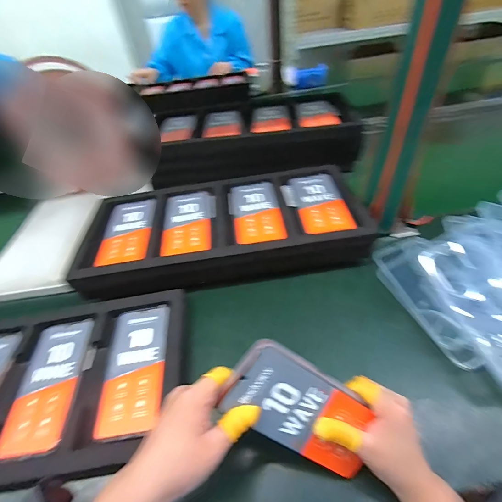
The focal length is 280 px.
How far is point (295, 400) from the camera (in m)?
0.26
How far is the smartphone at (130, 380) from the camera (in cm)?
38.8
